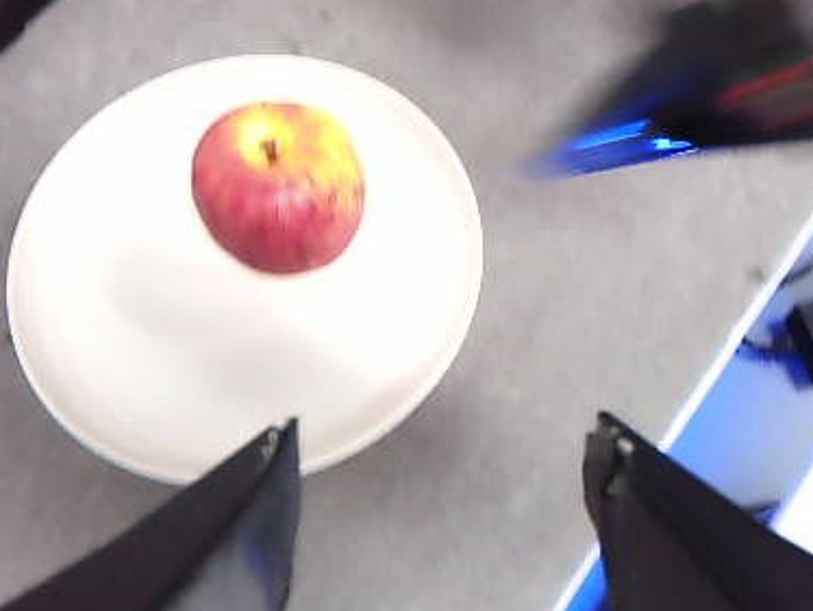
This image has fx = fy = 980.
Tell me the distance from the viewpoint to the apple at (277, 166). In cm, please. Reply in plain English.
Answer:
The depth is 36.3 centimetres.
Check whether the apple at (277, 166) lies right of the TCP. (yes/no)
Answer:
no
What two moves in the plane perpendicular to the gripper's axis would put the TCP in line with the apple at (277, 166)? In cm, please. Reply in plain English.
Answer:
Go 6.1 centimetres to the left and 2.7 centimetres down.
